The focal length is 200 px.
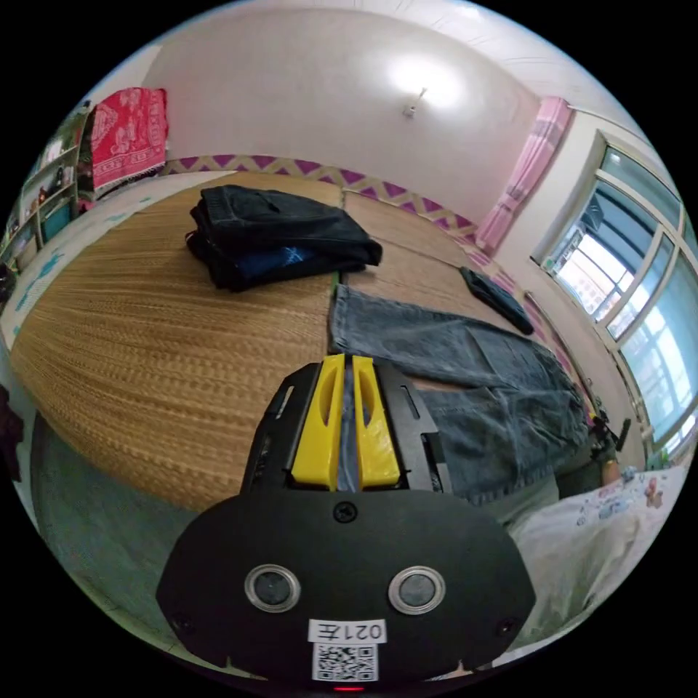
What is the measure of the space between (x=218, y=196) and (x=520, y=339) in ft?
3.07

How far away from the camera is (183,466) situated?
5.73 inches

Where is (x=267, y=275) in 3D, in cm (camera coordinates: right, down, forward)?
(-14.8, -13.7, 32.0)

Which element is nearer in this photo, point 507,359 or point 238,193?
point 238,193

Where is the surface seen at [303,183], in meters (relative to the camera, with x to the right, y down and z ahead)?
(-0.344, -1.193, 1.107)

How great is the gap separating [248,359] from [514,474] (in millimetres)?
477

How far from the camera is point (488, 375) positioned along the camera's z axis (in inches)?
15.22

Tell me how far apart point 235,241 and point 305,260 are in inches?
5.44

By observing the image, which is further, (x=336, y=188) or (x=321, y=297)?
(x=336, y=188)

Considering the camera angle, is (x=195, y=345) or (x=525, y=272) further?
(x=525, y=272)

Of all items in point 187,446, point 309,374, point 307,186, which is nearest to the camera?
point 309,374

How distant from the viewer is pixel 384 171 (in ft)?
4.14

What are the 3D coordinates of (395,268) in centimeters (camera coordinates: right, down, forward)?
(12.5, -25.5, 56.4)

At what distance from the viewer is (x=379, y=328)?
36.3 centimetres

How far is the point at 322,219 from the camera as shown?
35.4 cm

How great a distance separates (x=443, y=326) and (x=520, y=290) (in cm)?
144.5

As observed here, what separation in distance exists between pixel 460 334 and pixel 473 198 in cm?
186.1

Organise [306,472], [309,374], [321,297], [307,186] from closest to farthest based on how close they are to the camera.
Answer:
[306,472], [309,374], [321,297], [307,186]

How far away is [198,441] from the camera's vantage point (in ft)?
0.55

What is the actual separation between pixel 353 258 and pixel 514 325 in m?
0.67

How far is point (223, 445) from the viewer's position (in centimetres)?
17.5

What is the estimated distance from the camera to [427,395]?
310 millimetres

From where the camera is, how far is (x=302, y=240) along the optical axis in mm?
321
